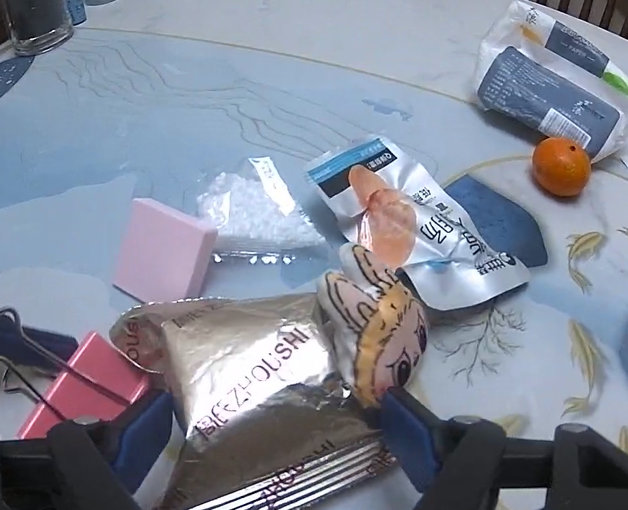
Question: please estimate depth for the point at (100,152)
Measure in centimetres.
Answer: 28.8cm

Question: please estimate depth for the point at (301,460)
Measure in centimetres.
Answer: 14.3cm

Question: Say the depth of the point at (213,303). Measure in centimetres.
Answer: 16.3cm

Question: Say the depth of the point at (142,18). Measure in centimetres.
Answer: 43.3cm

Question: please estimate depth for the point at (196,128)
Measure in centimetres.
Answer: 30.3cm

